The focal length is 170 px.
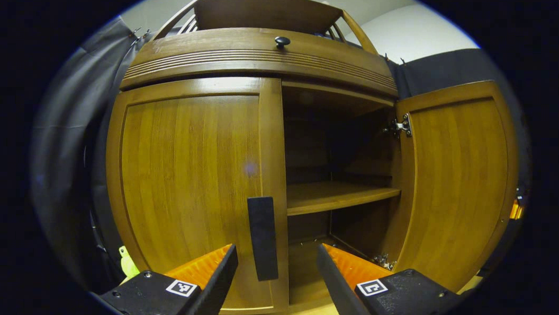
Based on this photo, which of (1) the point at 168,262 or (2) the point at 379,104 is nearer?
(1) the point at 168,262

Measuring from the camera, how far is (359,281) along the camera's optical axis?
0.225 feet

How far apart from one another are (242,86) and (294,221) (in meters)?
0.550

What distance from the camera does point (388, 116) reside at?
322 millimetres

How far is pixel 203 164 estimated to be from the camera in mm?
191

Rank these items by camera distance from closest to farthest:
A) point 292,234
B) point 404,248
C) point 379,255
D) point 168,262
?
point 168,262 < point 404,248 < point 379,255 < point 292,234

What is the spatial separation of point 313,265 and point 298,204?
34.7cm

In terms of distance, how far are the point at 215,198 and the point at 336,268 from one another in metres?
0.161

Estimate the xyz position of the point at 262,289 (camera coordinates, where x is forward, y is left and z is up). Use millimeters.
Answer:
(200, 27, -249)

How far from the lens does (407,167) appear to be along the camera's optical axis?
27.8 centimetres

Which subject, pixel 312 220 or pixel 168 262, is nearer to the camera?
pixel 168 262

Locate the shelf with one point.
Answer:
(336, 195)

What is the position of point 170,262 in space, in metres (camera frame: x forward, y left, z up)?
(0.166, 0.164, -0.174)

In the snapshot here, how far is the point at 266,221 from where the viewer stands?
187mm

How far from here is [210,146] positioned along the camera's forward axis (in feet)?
0.639

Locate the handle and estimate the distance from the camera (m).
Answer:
(262,238), 0.185 m

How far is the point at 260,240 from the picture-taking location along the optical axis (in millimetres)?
185

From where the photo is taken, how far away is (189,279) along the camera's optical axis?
6.9 centimetres

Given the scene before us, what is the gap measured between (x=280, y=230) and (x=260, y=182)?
0.082 m
